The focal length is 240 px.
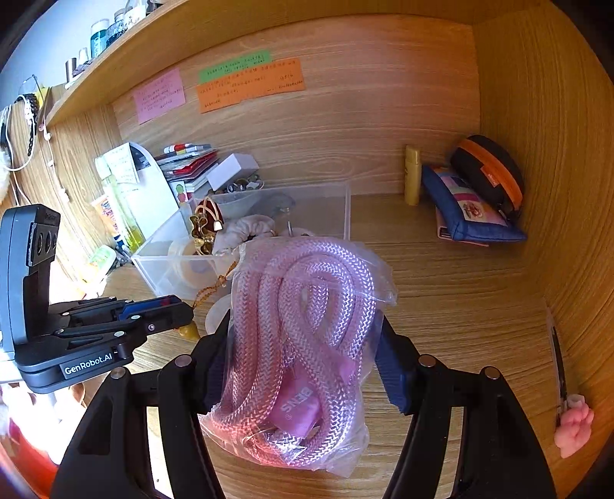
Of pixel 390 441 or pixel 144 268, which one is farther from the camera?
pixel 144 268

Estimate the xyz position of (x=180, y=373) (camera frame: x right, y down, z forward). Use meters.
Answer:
(-0.041, 0.040, 0.065)

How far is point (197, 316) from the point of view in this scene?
0.840 ft

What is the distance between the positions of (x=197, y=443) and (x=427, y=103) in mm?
466

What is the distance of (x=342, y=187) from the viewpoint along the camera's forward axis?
1.003 feet

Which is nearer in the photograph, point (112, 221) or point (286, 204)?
point (286, 204)

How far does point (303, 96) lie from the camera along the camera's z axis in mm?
340

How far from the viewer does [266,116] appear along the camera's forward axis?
0.372m

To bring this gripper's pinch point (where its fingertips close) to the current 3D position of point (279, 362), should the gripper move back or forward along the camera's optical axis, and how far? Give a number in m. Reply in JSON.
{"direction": "back", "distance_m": 0.043}

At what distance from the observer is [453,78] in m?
0.256

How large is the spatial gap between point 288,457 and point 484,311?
236 mm

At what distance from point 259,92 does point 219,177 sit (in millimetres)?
172

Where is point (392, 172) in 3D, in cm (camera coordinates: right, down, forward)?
(16.3, -15.3, 39.7)

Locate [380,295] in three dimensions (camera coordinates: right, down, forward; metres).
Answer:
(0.035, 0.018, 0.104)

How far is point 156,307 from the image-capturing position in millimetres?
164

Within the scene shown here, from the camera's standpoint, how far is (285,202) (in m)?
0.339

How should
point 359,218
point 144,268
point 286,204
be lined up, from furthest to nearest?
1. point 359,218
2. point 286,204
3. point 144,268

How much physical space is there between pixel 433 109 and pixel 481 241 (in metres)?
0.245

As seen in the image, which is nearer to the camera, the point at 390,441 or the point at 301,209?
the point at 390,441

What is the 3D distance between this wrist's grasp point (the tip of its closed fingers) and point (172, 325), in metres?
0.102

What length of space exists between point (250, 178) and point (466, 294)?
0.391 m

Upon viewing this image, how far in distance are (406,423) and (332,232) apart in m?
0.277

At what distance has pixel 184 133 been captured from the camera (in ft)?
1.332

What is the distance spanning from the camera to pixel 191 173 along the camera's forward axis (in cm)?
35.2

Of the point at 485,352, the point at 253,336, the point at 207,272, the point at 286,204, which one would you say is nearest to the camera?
the point at 253,336

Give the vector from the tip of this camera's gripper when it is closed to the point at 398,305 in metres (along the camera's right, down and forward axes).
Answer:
(0.096, 0.015, 0.098)

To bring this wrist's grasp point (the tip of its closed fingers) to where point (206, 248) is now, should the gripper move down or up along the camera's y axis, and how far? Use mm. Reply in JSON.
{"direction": "up", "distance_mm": 44}
